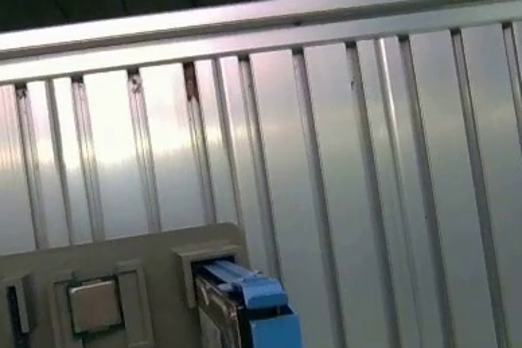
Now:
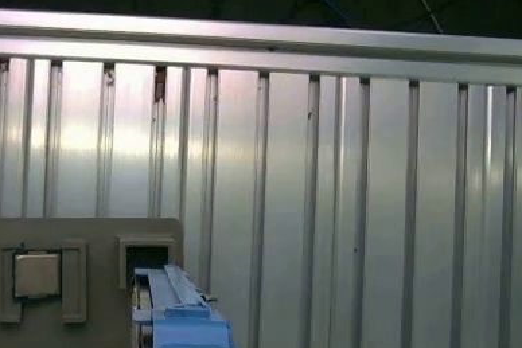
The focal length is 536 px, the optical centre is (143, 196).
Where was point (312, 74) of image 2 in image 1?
[348, 41]
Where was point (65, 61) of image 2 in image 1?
[85, 75]
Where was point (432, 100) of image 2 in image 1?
[477, 44]
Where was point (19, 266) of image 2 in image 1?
[75, 299]
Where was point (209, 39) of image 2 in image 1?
[231, 25]
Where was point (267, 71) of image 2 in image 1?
[300, 47]
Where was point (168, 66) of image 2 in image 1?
[196, 60]
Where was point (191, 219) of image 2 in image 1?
[251, 220]
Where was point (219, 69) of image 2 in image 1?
[250, 53]
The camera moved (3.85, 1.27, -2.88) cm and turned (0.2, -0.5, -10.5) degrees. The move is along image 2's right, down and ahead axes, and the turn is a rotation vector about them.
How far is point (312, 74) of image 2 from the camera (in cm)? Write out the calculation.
In image 1: (348, 41)
Lens distortion: small
Without the rotation = (348, 41) rotated by (-0.2, 0.5, 10.5) degrees = (378, 83)
Disparity in x = 378 - 312 = 66 px
Pixels from centre = 378 - 143 = 235 px
Depth = (focal length * move right - pixels from centre * move ahead) / disparity = (536 * 3.85 - 235 * (-2.88)) / 66 = (2063.6 - (-676.8)) / 66 = 2740.4 / 66 = 41.5 cm
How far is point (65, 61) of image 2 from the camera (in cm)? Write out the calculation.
In image 1: (85, 75)
Lens distortion: small
Without the rotation = (85, 75) rotated by (-0.2, 0.5, 10.5) degrees = (113, 69)
Disparity in x = 113 - 65 = 48 px
Pixels from centre = 113 - 143 = -30 px
Depth = (focal length * move right - pixels from centre * move ahead) / disparity = (536 * 3.85 - (-30) * (-2.88)) / 48 = (2063.6 - 86.4) / 48 = 1977.2 / 48 = 41.2 cm
